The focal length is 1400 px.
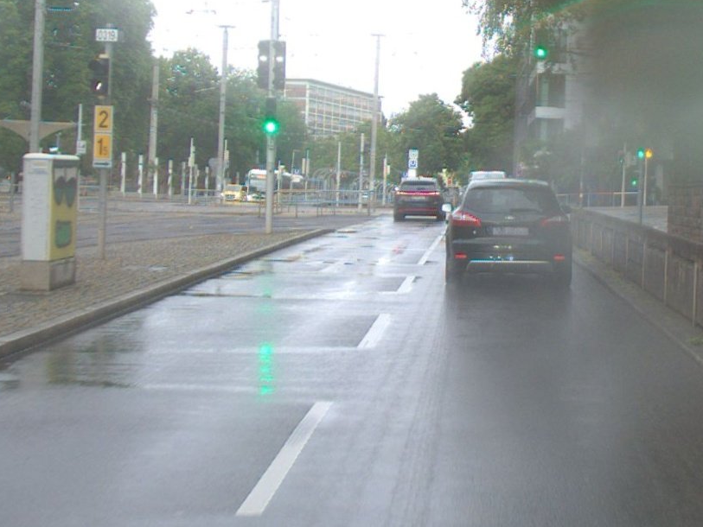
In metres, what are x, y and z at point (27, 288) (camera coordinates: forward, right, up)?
(16.49, -3.66, -0.26)

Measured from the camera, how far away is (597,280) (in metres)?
22.0

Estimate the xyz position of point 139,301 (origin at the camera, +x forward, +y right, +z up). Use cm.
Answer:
(1652, -240, -41)

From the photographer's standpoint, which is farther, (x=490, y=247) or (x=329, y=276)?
(x=329, y=276)

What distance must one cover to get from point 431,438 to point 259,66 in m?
25.2

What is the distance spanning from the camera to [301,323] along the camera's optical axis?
1499cm

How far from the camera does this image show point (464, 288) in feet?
61.8

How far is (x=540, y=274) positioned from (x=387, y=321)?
4.01m

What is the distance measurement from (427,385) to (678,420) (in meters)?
2.18

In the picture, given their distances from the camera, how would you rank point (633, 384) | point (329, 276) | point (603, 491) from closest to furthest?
point (603, 491), point (633, 384), point (329, 276)

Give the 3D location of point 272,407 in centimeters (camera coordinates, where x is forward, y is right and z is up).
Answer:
(967, -52, -92)

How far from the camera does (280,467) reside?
300 inches

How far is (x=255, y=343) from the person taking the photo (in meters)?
13.6

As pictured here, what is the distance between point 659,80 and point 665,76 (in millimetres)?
210

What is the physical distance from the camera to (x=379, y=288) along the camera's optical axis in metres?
19.6

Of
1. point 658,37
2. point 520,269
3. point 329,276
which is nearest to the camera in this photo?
point 520,269

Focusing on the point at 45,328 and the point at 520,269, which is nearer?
the point at 45,328

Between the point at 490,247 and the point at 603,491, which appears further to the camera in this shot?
the point at 490,247

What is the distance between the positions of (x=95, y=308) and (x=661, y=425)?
26.8ft

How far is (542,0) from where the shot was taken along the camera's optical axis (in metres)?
31.1

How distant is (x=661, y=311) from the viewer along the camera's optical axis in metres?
15.5

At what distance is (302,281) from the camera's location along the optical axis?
20811mm

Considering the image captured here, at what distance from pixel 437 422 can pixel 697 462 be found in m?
1.85
